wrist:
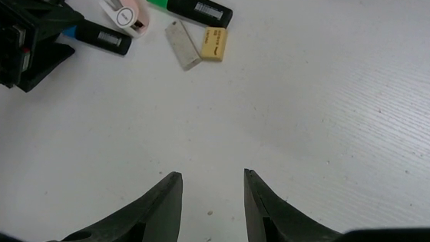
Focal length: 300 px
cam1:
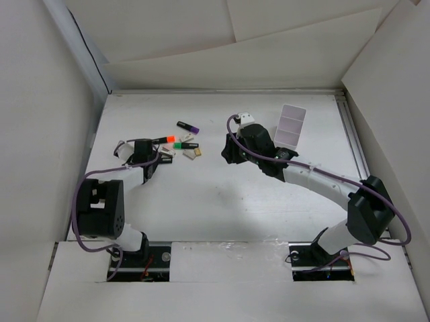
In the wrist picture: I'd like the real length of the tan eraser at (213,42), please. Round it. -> 3 cm.
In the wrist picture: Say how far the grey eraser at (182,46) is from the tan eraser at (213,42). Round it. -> 4 cm.
